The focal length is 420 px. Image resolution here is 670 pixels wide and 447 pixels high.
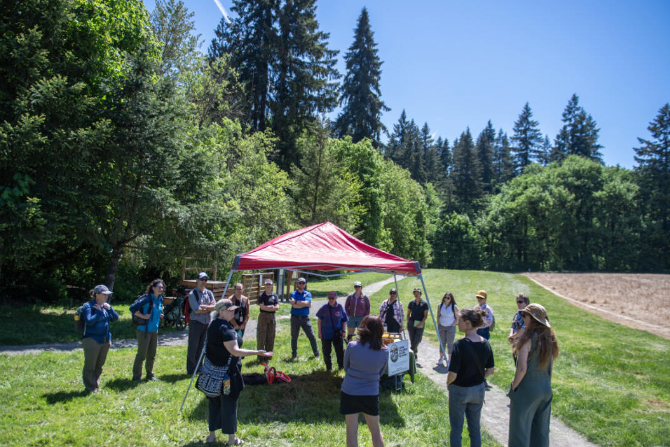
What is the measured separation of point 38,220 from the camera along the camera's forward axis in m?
11.6

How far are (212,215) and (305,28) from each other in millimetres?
27014

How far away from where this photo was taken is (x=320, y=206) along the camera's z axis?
2981 centimetres

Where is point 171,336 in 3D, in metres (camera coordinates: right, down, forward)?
(-5.25, 3.62, 13.39)

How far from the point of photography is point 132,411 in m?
6.48

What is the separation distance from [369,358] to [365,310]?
5.25 m

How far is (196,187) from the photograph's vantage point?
16719 millimetres

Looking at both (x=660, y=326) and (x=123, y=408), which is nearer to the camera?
(x=123, y=408)

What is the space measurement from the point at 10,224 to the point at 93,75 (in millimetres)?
6298

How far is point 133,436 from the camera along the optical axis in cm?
571

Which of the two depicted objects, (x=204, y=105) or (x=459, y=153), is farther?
(x=459, y=153)

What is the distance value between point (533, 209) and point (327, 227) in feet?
201

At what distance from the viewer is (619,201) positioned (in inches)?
2349

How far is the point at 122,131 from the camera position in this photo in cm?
1483

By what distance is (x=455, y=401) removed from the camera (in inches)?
203

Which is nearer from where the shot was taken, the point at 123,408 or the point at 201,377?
the point at 201,377

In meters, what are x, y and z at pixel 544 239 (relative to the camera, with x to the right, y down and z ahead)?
(31.20, 2.45, 64.26)

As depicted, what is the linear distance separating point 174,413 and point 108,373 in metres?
2.80

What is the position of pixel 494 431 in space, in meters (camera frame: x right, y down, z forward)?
(2.69, 3.52, 7.18)

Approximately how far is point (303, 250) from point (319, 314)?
1.42 m

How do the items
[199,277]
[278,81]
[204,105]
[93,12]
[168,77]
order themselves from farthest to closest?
1. [278,81]
2. [204,105]
3. [168,77]
4. [93,12]
5. [199,277]

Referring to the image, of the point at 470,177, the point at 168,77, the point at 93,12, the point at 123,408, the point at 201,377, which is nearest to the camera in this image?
the point at 201,377

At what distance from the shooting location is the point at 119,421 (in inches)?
240
